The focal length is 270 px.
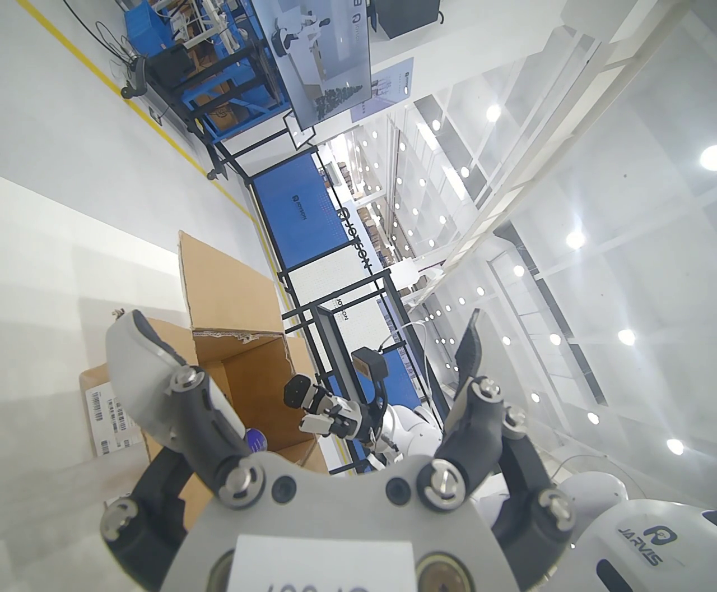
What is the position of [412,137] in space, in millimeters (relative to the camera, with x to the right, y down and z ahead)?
(1243, -2895, 4665)

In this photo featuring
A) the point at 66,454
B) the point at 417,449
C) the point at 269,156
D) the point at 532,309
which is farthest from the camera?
the point at 532,309

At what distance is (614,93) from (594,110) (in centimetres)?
39.7

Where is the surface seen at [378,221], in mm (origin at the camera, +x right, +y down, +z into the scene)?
(789, -1726, 5796)

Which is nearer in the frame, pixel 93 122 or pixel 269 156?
pixel 93 122

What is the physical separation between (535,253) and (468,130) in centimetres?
244.6

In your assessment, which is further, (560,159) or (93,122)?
(560,159)

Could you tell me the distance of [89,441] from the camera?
275 mm

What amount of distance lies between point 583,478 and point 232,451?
2.275 ft

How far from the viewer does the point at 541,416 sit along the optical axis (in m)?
5.323

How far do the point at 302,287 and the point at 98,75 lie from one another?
8.397 feet

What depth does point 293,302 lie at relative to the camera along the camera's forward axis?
11.459 ft

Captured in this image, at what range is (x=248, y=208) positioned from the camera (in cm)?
347.7

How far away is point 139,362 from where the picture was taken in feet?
0.267

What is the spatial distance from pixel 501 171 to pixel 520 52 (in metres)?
1.602

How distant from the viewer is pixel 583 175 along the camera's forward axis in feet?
13.179

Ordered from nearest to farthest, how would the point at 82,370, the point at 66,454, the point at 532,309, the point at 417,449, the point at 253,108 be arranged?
the point at 66,454
the point at 82,370
the point at 417,449
the point at 253,108
the point at 532,309

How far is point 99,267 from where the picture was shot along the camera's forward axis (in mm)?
385

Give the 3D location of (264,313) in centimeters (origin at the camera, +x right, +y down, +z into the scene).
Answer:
(-14.8, 2.3, 50.8)

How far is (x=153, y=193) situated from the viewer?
1.647 m

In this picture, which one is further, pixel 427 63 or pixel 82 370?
pixel 427 63

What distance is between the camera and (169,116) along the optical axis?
2.229 meters

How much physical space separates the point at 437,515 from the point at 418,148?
5.637 metres
